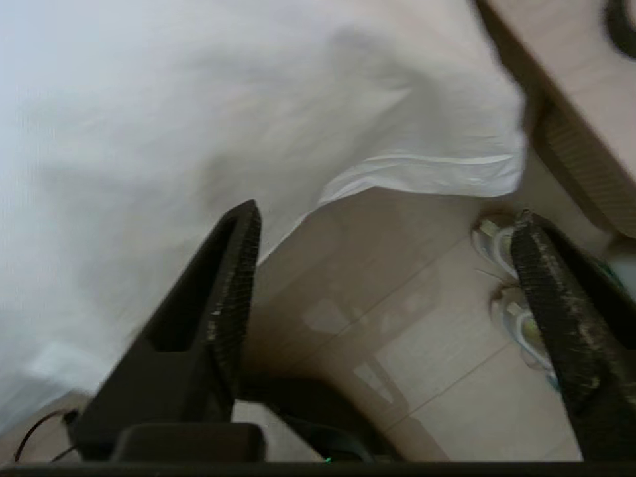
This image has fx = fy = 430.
How far are the surface at (439, 347) and the surface at (444, 139) from each other? (in cm) Round it. Digits only.

68

In this picture, how far from the camera is the surface at (492, 65)? (in cm) Round it. Digits only.

23

Is the camera closer to the surface at (0, 351) than to the surface at (458, 331)?

yes

How far off is the surface at (439, 347) from whoever took this picture? (in cm) Round it. Digits only.

87

